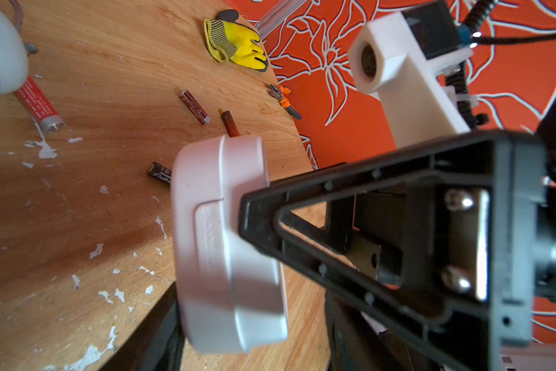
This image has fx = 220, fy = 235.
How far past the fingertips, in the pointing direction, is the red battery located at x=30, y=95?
Approx. 9.5 cm.

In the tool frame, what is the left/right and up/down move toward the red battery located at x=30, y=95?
To center the red battery located at x=30, y=95 on the tool axis, the gripper moves 16.1 cm left and 6.2 cm up.

